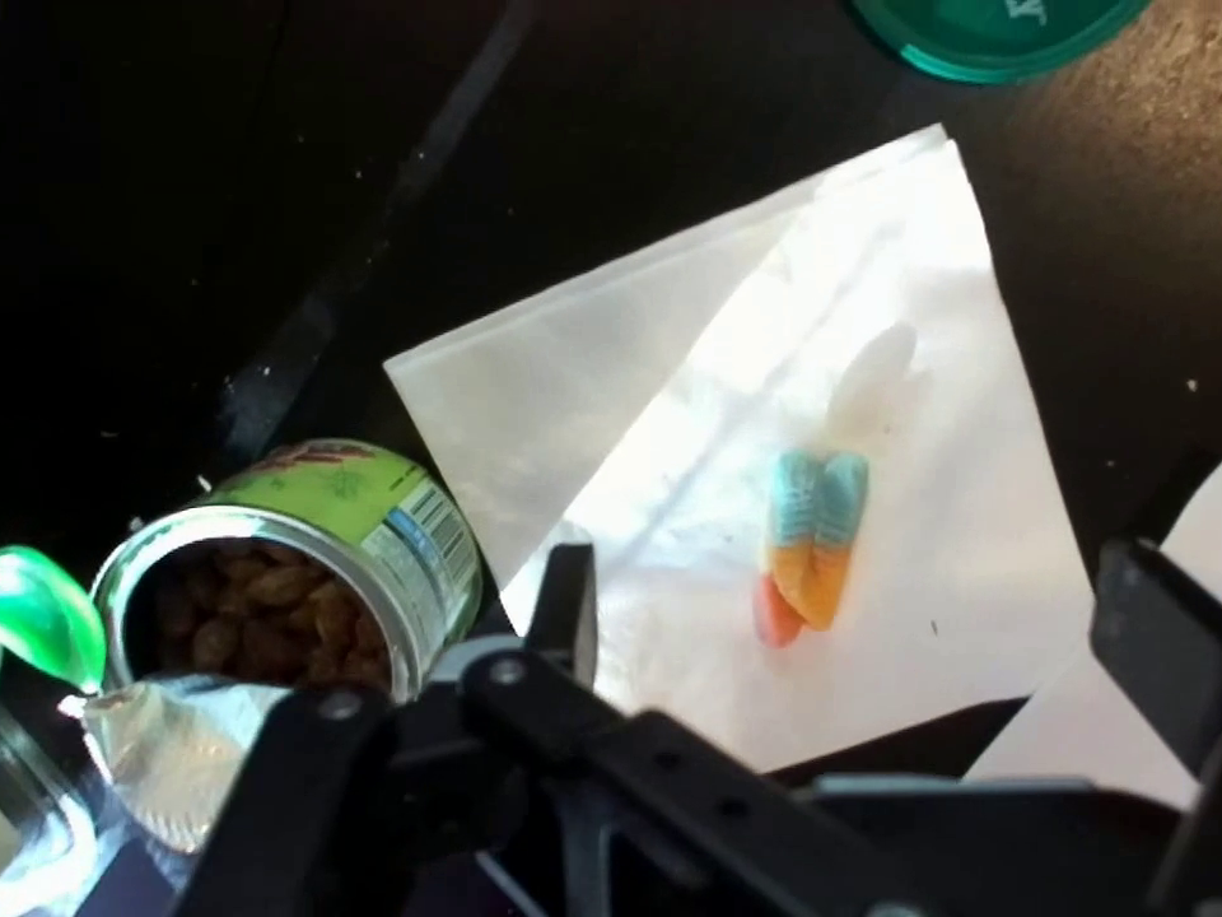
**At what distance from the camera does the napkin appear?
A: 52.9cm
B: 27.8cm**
B

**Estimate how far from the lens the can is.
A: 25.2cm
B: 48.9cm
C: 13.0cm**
A

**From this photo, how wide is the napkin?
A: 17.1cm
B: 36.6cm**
A

